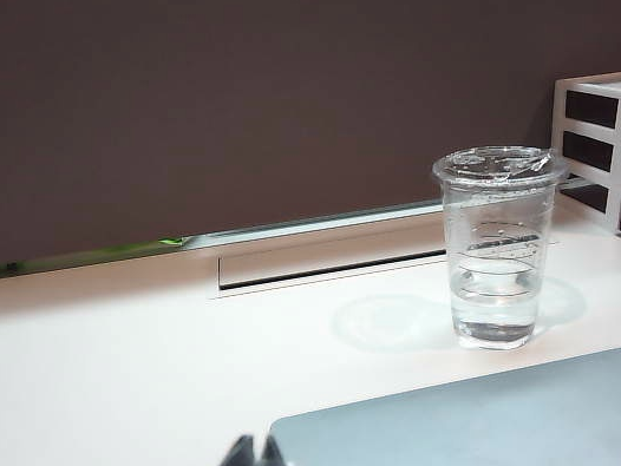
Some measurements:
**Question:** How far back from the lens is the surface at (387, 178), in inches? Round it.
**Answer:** 28 inches

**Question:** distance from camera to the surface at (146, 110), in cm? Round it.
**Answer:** 62 centimetres

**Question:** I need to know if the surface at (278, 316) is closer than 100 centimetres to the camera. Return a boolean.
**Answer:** true

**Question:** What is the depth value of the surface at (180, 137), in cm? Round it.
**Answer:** 64 centimetres

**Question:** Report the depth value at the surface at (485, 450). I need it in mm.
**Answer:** 302 millimetres

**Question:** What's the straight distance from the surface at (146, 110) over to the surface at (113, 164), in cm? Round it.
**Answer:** 8 centimetres

